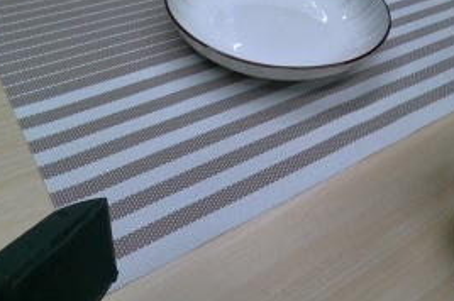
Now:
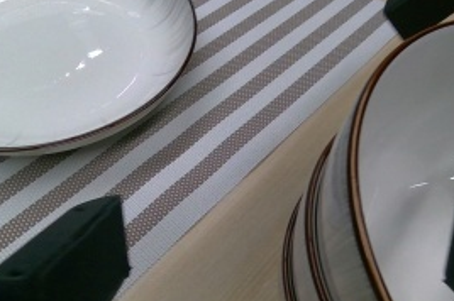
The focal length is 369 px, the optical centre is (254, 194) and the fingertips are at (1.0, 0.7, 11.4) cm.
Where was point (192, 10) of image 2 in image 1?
[387, 10]
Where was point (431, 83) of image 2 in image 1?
out of view
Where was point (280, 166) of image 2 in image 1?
[441, 133]
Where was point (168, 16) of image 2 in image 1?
[361, 13]
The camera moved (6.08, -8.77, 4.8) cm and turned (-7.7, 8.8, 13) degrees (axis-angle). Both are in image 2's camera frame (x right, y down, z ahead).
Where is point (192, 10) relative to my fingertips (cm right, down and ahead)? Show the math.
In image 1: (387, 10)
Lens distortion: small
With the camera's turn undone = (387, 10) rotated by (7.7, -8.8, -13) degrees = (283, -69)
Disparity in x = 283 − 192 = 91 px
Pixels from centre = 283 − 254 = 29 px
Depth = (focal length × move right − pixels from centre × move ahead) / disparity = (369 × 6.08 − 29 × 4.8) / 91 = (2243.52 − 139.2) / 91 = 2104.32 / 91 = 23.1 cm
Right of the camera = (x − centre x) × depth / focal length = (192 − 254) × 23.1 / 369 = -3.9 cm
Down from the camera = (y − centre y) × depth / focal length = (10 − 194) × 23.1 / 369 = -11.5 cm
Offset = (right, down, depth) − fingertips = (-3.9, -11.5, 23.1) − (1.0, 0.7, 11.4) = (-4.9, -12.2, 11.7) cm
Would closing now pinch that exact spot? no
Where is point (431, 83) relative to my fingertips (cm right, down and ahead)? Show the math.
In image 1: out of view, so can't triangulate
Estimated depth ≈ 11.5 cm
Right of the camera = (x − centre x) × depth / focal length = (431 − 254) × 11.5 / 369 = 5.5 cm
Down from the camera = (y − centre y) × depth / focal length = (83 − 194) × 11.5 / 369 = -3.5 cm
Offset = (right, down, depth) − fingertips = (5.5, -3.5, 11.5) − (1.0, 0.7, 11.4) = (4.5, -4.2, 0.1) cm
Would closing now pinch that exact spot? no
